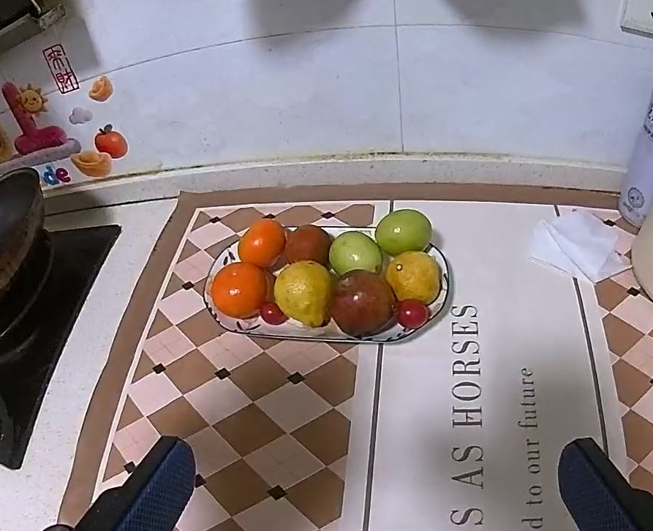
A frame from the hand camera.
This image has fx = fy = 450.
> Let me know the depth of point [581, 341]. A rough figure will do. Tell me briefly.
The camera's distance to point [581, 341] comes out to 418mm.
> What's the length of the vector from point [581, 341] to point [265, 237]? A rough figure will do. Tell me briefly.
distance from point [581, 341] to point [265, 237] is roughly 367mm
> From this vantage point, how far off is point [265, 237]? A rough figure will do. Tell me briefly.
The estimated depth of point [265, 237] from the camera is 509mm.
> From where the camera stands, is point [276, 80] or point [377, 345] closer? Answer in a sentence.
Comparing point [276, 80] and point [377, 345], the smaller distance from the camera belongs to point [377, 345].
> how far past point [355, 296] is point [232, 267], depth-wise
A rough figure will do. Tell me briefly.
The depth of point [232, 267] exceeds that of point [355, 296] by 64mm.
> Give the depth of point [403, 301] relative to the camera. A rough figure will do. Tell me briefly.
From the lens, point [403, 301] is about 437mm away.
